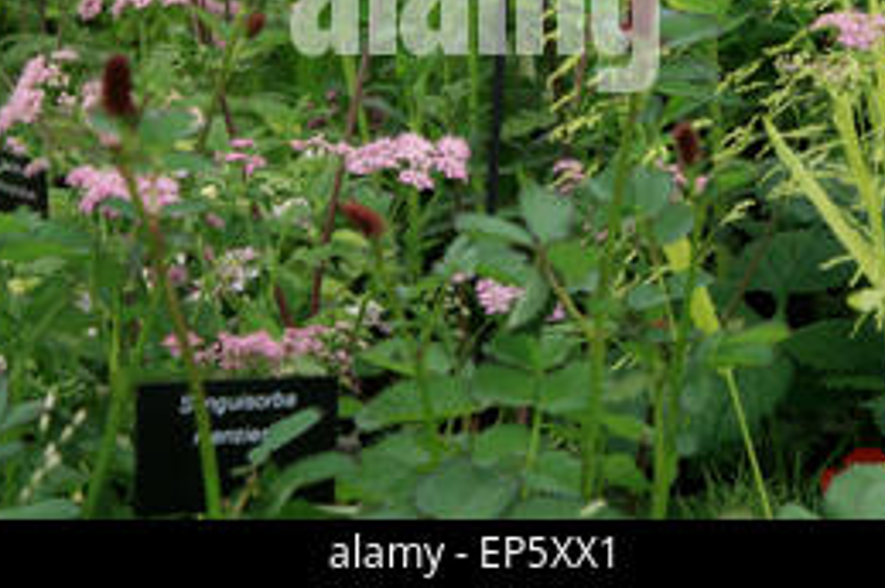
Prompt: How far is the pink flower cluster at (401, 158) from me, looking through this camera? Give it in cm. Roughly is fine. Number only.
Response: 143

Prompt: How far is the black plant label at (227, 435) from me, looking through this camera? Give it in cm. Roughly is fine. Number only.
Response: 133

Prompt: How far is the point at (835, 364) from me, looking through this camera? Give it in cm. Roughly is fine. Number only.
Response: 162

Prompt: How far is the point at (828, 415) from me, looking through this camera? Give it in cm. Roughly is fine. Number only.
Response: 169

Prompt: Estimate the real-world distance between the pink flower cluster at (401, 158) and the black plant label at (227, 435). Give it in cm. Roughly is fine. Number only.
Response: 19

